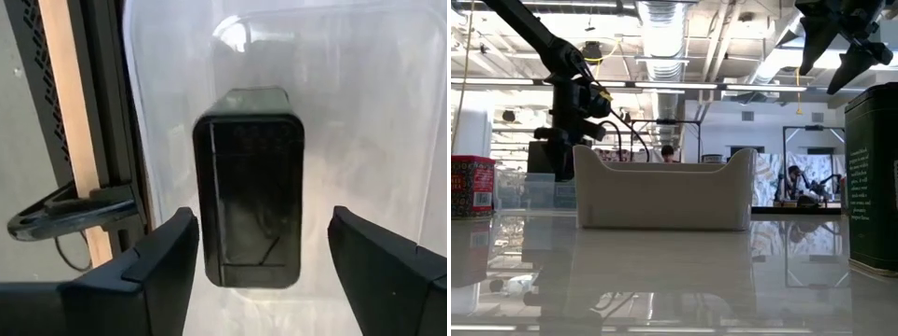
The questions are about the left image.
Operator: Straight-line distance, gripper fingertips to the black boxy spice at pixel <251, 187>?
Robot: About 26 millimeters
